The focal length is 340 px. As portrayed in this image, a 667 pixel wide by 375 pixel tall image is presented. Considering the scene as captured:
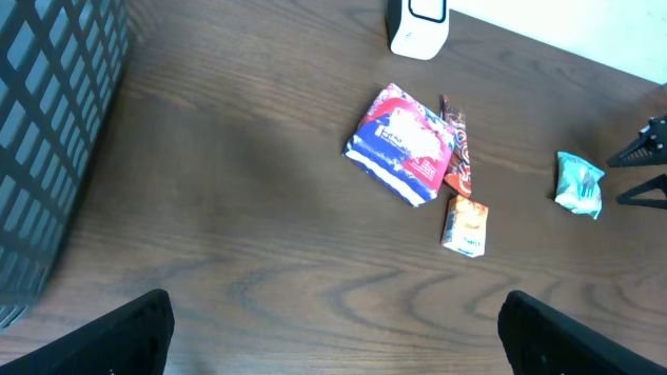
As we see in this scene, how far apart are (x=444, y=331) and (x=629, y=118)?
2.440 feet

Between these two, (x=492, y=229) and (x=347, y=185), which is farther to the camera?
(x=492, y=229)

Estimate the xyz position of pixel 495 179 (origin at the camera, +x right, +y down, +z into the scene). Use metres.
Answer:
(0.270, -0.013, 0.567)

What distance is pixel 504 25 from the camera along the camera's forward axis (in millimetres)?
709

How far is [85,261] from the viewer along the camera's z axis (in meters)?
0.33

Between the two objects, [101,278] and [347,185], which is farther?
[347,185]

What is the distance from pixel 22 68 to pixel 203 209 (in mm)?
211

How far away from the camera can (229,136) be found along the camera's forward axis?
42.6cm

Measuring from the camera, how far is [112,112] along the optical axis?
38.6cm

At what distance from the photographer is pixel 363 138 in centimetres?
45.3

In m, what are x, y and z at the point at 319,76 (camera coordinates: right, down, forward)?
(-0.020, -0.165, 0.507)

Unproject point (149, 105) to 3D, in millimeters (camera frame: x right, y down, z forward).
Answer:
(-218, -96, 403)

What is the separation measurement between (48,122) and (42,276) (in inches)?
5.68

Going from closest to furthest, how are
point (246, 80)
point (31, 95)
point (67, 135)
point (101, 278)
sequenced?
point (31, 95), point (67, 135), point (101, 278), point (246, 80)

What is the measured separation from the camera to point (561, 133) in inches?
26.57

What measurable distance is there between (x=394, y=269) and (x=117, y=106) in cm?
38.7

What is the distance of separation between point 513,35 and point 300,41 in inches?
19.74

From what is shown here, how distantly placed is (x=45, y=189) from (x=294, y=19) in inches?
16.01

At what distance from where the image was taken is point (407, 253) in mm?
460

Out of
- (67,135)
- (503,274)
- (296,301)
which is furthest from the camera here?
(503,274)

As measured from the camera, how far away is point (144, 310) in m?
0.08

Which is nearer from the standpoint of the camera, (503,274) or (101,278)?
(101,278)

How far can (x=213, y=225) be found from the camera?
0.38 meters
